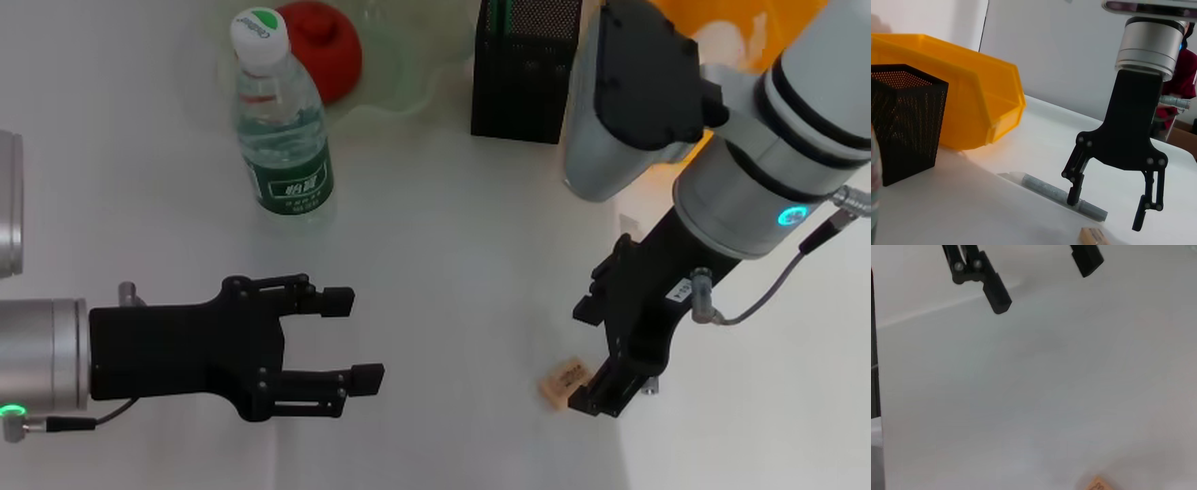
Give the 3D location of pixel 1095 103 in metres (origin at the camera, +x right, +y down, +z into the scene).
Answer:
(0.169, -0.055, 0.812)

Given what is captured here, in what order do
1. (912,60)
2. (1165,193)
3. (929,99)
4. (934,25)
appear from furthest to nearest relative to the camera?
(934,25) → (1165,193) → (912,60) → (929,99)

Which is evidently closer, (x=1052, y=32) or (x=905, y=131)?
(x=905, y=131)

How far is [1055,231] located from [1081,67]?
54.3 cm

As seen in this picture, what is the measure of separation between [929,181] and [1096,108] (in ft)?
1.82

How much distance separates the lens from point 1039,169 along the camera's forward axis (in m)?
0.45

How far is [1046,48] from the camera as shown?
0.81 metres

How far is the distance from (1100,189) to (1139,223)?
12.0cm

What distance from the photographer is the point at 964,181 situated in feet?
1.22

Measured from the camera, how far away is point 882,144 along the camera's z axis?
312 millimetres

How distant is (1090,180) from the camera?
1.524 feet

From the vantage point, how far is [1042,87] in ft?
2.75

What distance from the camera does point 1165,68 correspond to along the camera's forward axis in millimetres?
282

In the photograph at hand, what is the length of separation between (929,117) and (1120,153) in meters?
0.21

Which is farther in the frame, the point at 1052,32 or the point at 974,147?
the point at 1052,32

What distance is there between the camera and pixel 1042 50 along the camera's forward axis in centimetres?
81.2

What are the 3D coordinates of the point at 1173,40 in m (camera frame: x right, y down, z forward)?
(0.128, -0.075, 0.280)

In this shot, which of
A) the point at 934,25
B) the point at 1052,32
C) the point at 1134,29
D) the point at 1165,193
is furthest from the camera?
the point at 1052,32

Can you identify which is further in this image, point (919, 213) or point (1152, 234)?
point (1152, 234)

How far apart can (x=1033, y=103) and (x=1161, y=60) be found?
511 mm

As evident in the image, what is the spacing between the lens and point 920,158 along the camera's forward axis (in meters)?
0.36

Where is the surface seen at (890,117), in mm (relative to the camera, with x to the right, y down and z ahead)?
(-134, -7, 301)

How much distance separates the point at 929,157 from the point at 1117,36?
565mm
